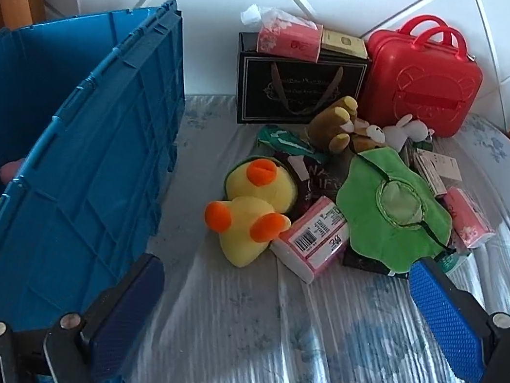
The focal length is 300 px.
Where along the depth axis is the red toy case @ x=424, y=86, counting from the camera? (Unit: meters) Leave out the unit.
0.598
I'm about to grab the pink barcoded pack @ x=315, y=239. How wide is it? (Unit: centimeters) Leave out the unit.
8.0
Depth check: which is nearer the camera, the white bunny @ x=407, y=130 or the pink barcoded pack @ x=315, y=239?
pink barcoded pack
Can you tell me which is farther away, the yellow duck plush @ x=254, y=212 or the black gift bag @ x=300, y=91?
black gift bag
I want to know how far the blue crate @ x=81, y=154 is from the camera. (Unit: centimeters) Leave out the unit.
19.0
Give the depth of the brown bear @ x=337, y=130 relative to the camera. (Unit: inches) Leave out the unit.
20.3
